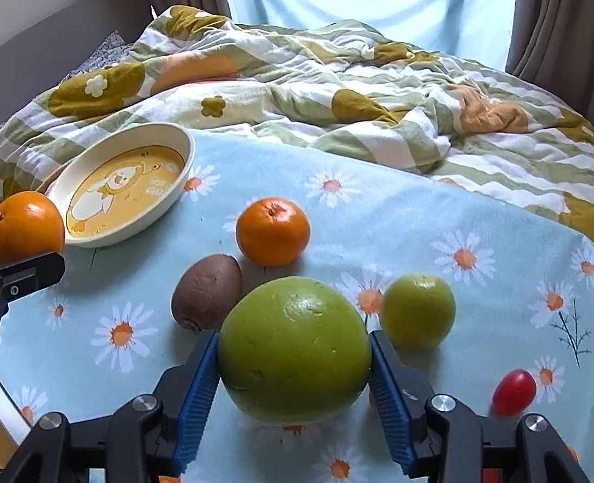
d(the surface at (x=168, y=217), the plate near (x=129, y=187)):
8.0 centimetres
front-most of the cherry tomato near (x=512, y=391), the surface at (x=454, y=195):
The cherry tomato near (x=512, y=391)
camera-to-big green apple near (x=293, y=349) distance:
8.9 centimetres
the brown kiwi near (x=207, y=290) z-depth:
22.6 centimetres
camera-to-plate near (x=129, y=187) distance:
35.1 centimetres
